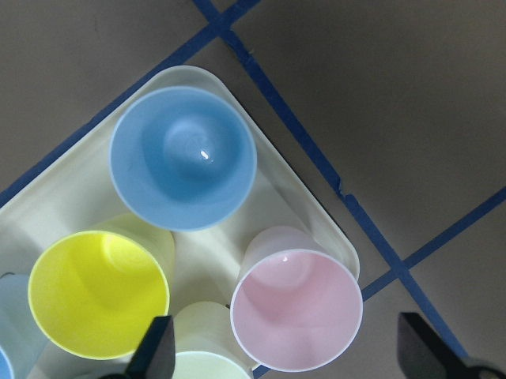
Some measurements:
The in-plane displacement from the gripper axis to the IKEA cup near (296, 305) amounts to 1.8 centimetres right and 4.3 centimetres down.
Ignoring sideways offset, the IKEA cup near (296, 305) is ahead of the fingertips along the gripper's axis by 11.3 centimetres.
